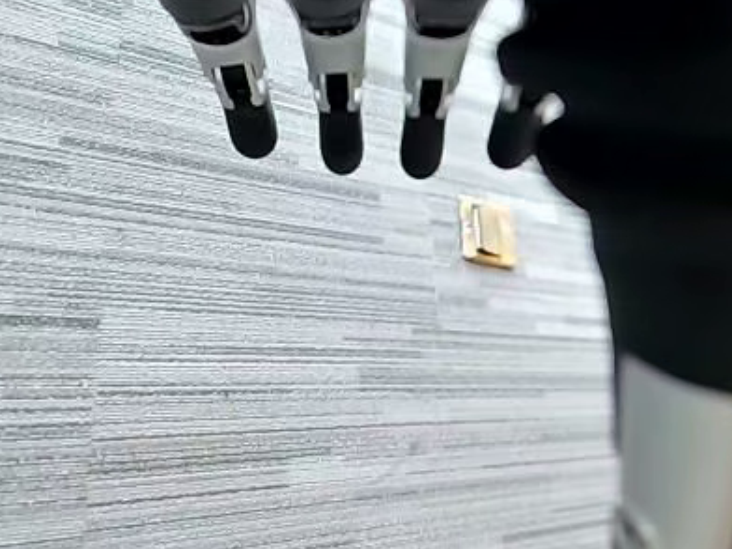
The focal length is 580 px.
| depth to point 428,469 | 753 mm |
| depth to point 90,462 | 596 mm |
| depth to point 213,277 | 687 mm |
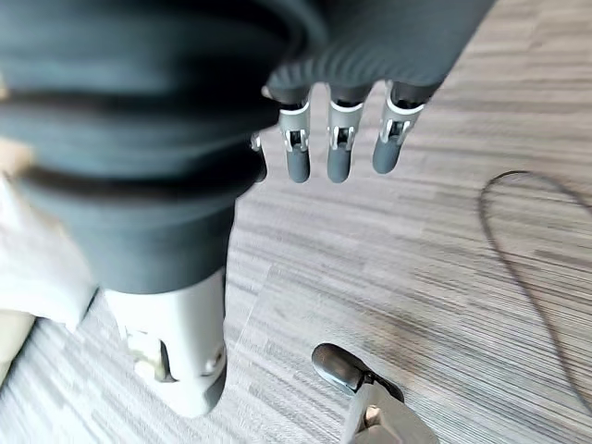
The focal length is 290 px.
| depth to point 381,411 | 344 mm |
| depth to point 585,396 | 446 mm |
| depth to point 179,337 | 65 mm |
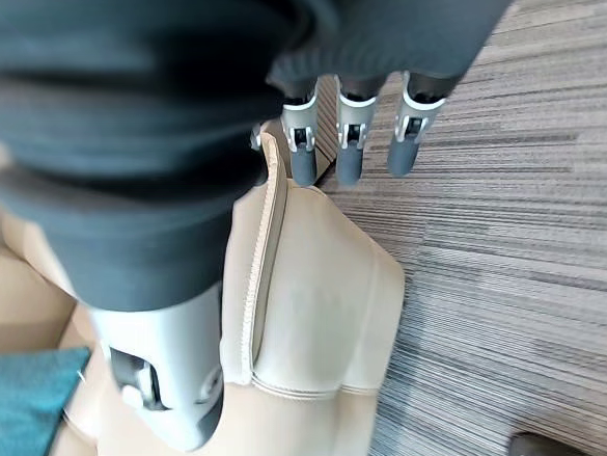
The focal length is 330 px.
| depth to point 297,122 | 151 mm |
| depth to point 126,387 | 71 mm |
| depth to point 552,139 | 642 mm |
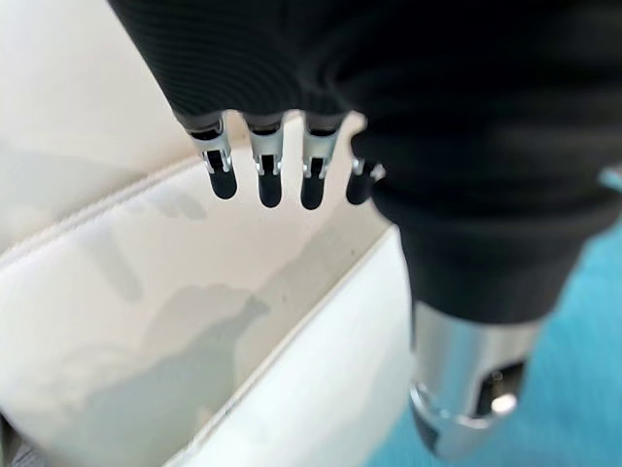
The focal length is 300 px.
| depth to point 369,17 | 43 mm |
| depth to point 328,35 | 51 mm |
| depth to point 518,366 | 66 mm |
